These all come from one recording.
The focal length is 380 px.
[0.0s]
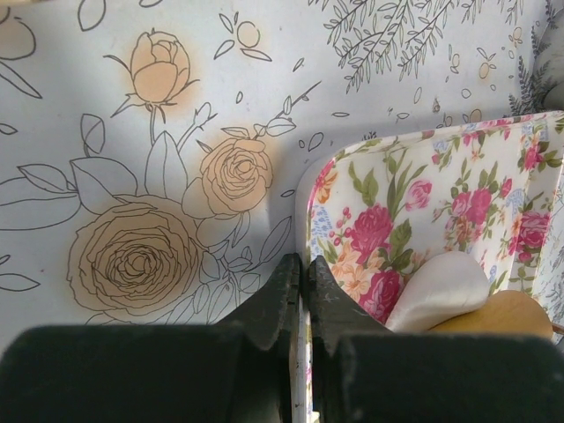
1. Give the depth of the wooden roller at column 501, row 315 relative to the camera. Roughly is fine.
20 centimetres.
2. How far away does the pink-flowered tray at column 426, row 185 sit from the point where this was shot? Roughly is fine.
18 centimetres.
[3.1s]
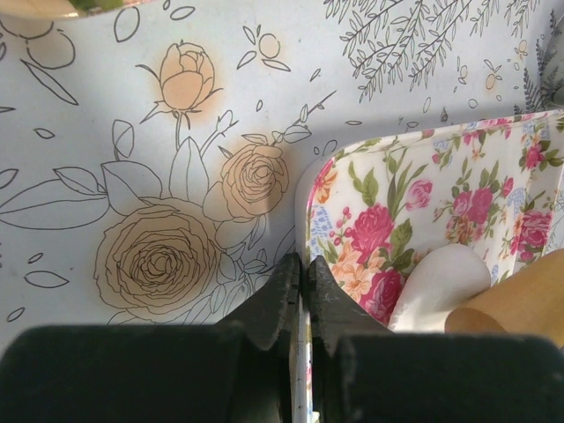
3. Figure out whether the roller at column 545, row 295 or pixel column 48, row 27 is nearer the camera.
Pixel column 48, row 27.
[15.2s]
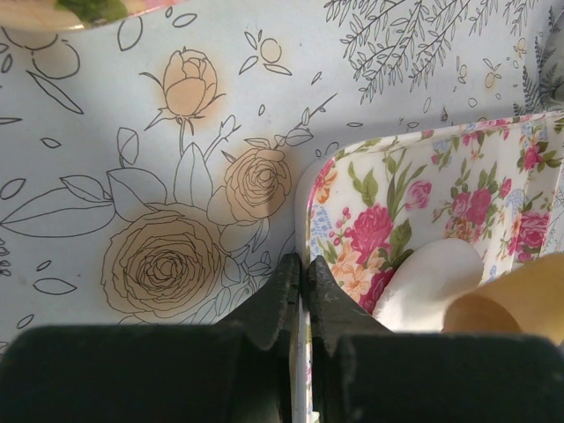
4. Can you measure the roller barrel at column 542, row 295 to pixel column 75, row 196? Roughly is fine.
19 centimetres.
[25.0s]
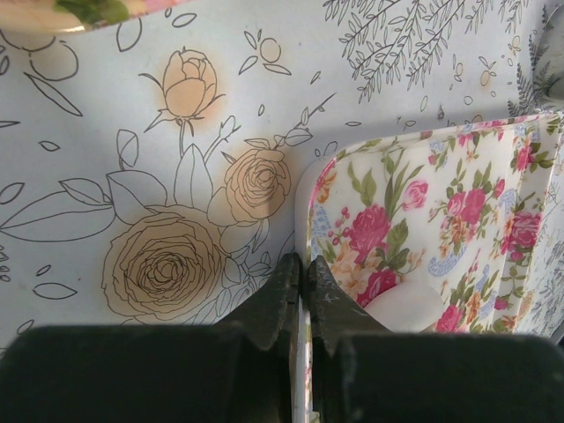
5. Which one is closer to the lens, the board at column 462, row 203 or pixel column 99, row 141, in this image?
Pixel column 99, row 141.
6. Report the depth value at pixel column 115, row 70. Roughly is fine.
10 centimetres.
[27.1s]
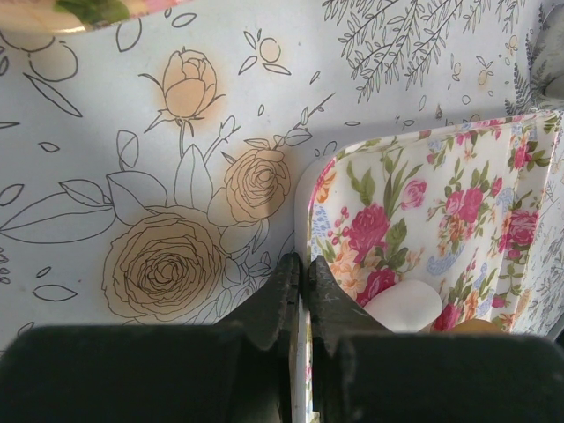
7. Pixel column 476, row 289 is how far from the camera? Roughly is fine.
26 centimetres.
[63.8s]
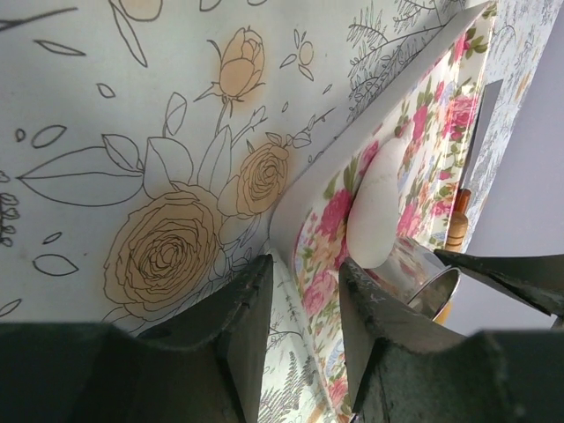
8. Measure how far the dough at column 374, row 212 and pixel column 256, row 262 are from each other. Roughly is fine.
8 centimetres.
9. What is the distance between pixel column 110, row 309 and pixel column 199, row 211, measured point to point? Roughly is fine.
3 centimetres.
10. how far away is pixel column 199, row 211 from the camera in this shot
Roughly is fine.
11 centimetres.
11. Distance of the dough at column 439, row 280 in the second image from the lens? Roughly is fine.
19 centimetres.
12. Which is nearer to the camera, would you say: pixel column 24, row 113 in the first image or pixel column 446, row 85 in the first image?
Pixel column 24, row 113 in the first image.
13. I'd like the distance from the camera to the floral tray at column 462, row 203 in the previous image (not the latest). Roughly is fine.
21 centimetres.
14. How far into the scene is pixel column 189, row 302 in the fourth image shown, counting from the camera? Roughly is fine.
13 centimetres.
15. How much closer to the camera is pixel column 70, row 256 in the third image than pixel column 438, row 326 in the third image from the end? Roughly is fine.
13 centimetres.
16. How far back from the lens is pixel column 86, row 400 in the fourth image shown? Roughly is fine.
3 centimetres.
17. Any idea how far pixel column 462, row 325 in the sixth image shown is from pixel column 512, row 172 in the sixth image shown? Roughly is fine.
39 centimetres.
